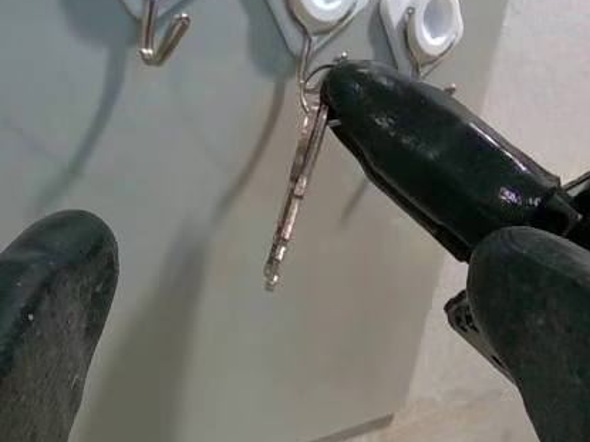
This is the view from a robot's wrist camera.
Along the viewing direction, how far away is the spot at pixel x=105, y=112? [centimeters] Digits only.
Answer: 17.0
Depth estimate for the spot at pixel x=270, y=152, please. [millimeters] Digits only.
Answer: 216
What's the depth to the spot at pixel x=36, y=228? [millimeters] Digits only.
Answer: 86
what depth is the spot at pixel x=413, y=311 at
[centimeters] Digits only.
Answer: 31.0
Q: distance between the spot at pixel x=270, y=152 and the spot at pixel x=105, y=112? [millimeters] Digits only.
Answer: 67
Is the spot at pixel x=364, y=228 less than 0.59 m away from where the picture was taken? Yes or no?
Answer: Yes
